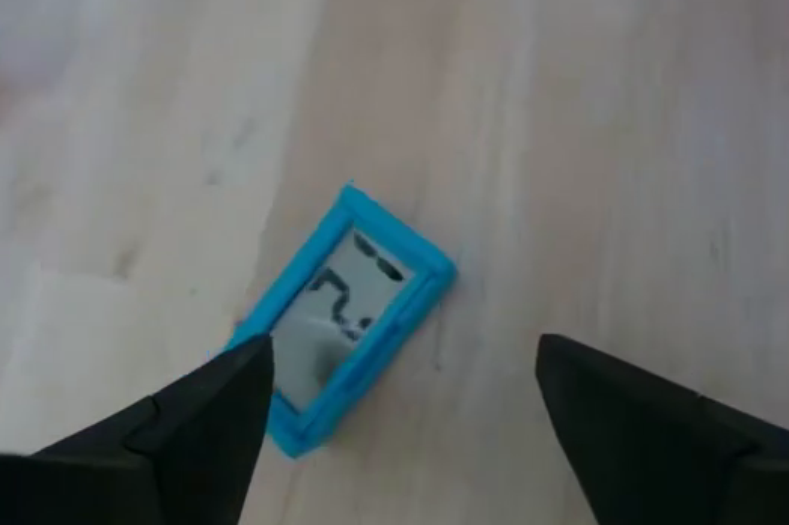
> what's the in-plane offset to the small blue digital timer @ (362, 283) from the tool tip's line
That's 0.009 m left and 0.009 m up.
> How far ahead of your fingertips is the small blue digital timer @ (362, 283), counting only the way the gripper faces?
It's 0.017 m.
